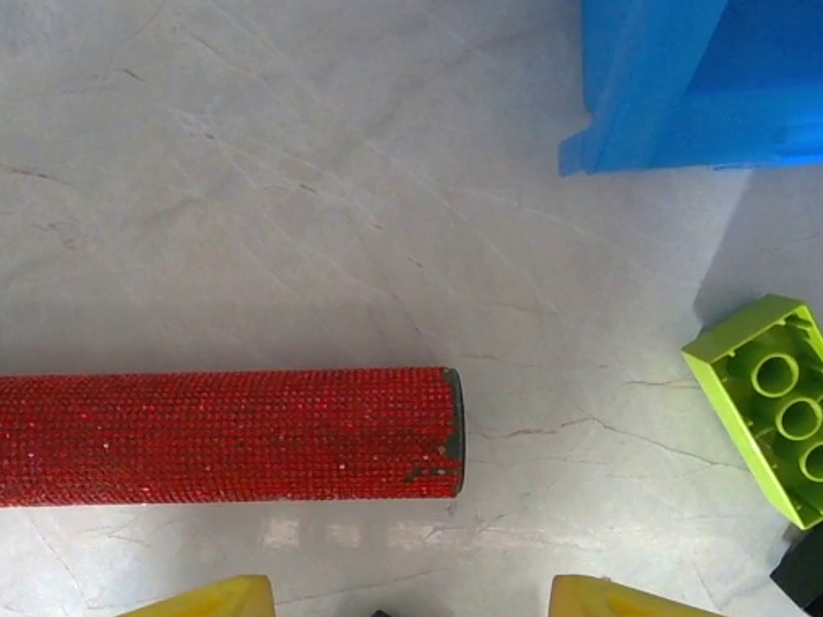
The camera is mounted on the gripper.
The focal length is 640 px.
Suppose the image is rotated so its right edge becomes the top edge. Would the long glittery red bar be below or above the opaque lime-green lego seen at (766, 371)? Answer: below
If the photo were cut vertically halfway between the long glittery red bar and the opaque lime-green lego seen at (766, 371), would the long glittery red bar be on the left or right piece? Answer: left
